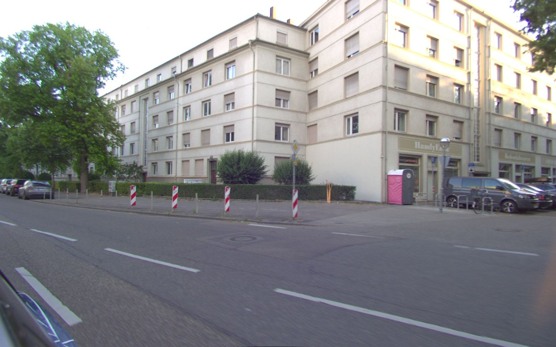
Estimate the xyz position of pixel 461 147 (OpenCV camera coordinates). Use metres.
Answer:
(15.59, -2.05, 23.94)

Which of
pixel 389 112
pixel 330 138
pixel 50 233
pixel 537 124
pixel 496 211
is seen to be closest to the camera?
pixel 50 233

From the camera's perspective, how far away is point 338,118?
77.3 feet

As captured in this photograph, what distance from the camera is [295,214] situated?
12018 millimetres

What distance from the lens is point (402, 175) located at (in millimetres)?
18724

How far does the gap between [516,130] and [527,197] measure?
18.0 m

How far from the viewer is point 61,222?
10121 millimetres

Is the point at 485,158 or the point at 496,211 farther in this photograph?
the point at 485,158

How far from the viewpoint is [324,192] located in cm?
1837

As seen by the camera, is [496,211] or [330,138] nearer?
[496,211]

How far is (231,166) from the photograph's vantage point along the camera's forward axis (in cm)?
2065

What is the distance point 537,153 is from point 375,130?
23.6 metres

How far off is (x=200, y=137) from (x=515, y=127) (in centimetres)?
3186

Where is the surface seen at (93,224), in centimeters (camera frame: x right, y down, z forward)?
(-600, 170, 965)

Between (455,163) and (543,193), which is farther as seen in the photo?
(455,163)

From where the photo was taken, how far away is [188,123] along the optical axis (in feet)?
105

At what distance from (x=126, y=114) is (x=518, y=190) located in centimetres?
4603

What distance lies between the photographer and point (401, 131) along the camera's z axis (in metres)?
20.9

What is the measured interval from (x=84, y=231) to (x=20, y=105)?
970 inches

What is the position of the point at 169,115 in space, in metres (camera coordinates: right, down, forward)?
(-12.69, -6.79, 35.31)

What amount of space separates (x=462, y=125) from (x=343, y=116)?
10.5m

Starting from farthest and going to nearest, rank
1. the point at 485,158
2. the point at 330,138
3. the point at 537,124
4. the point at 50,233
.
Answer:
the point at 537,124, the point at 485,158, the point at 330,138, the point at 50,233

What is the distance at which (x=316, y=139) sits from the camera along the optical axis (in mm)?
26422
